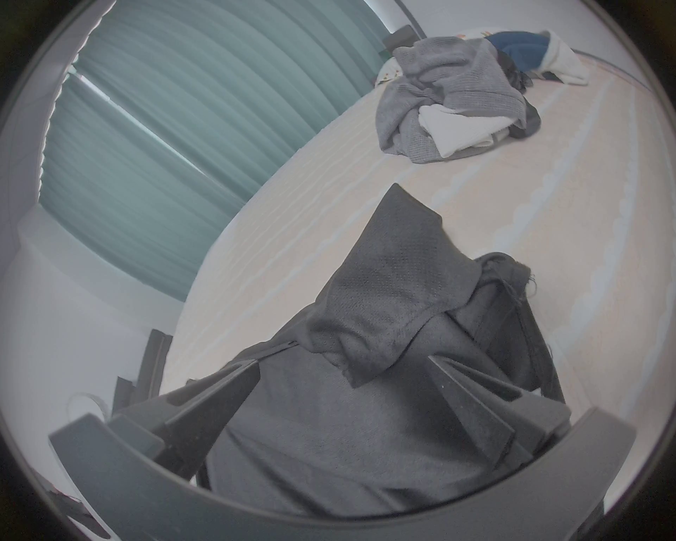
From the camera, how far is point (438,316), in cm? Return JSON.
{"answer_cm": 10.8}
Work out how far point (281,406) is from the camera's viewpoint. Answer in cm. Return JSON.
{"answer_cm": 14.9}
What distance is there between point (268,218) and point (281,406), in cm? Return JSON.
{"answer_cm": 46.5}
what depth is point (245,165) at
Answer in cm. Return JSON.
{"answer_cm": 114.0}
Between point (213,326) and point (268,218), which is nearer the lens? Return JSON.
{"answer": "point (213,326)"}
How much distance separates the camera from point (314,151), in cm? Return JSON.
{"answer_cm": 61.5}
How far back from the lens is point (456,211), in cm? Return JSON.
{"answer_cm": 14.5}
